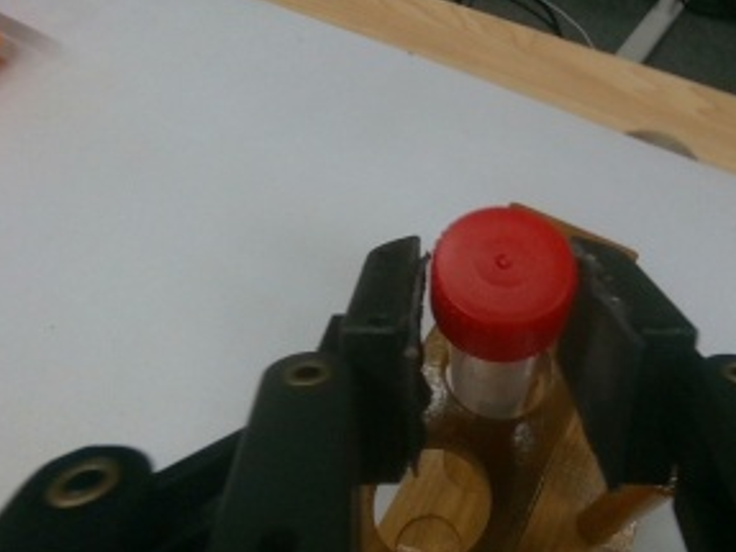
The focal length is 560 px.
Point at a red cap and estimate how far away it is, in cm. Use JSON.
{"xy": [503, 270], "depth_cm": 6.7}
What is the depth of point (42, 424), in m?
0.193
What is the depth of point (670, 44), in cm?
145.0
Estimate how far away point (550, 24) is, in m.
1.504
